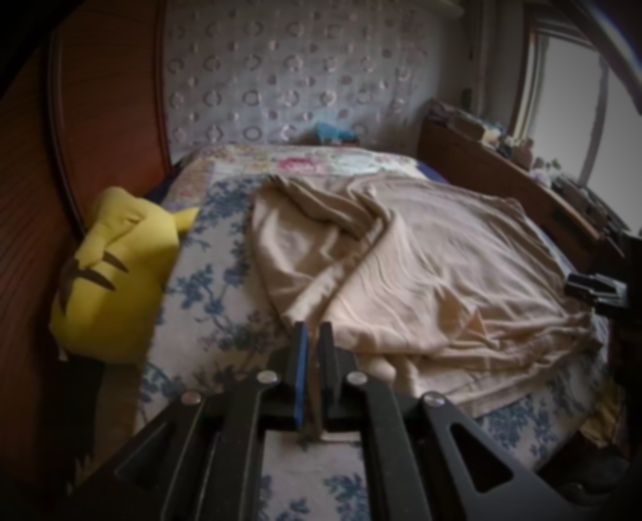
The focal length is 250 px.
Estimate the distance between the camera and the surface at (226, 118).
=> 1595 mm
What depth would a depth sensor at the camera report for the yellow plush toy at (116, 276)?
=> 317 mm
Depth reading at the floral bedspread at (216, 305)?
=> 186 mm
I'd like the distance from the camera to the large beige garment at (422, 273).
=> 214 mm
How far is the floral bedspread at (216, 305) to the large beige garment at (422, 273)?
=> 180 mm
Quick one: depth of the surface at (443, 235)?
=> 282 mm
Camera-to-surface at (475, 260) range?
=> 251 mm
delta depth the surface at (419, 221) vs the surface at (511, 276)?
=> 67 mm
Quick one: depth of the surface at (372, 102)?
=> 1684 mm
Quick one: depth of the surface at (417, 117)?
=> 1800 mm
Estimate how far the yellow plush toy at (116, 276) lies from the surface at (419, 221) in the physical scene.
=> 473 mm
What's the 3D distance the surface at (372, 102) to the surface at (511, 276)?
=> 2033 mm
